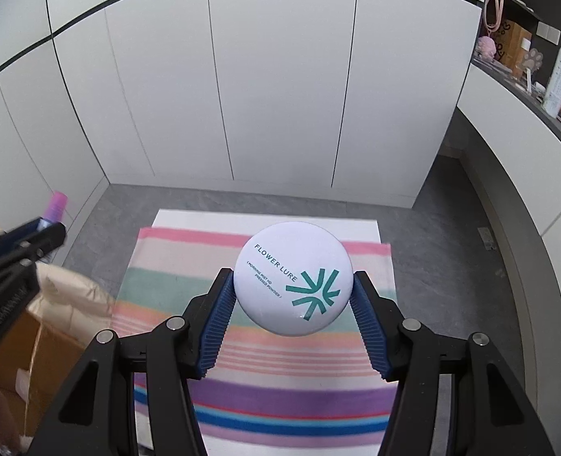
**Question:** distance camera point [419, 246]
(Unit: inches)
**Answer:** 40.5 in

**Question:** Is it point [414, 129] or point [457, 255] that's closer to the camera?
**Answer:** point [414, 129]

**Question:** which one is more distant point [239, 111] or point [262, 73]
**Answer:** point [239, 111]

**Question:** depth check: point [266, 143] vs point [283, 382], which is farther
**Answer:** point [266, 143]

**Question:** Length of the straight line joining point [414, 129] and point [457, 255]? (Unit: inches)
**Answer:** 25.2 in

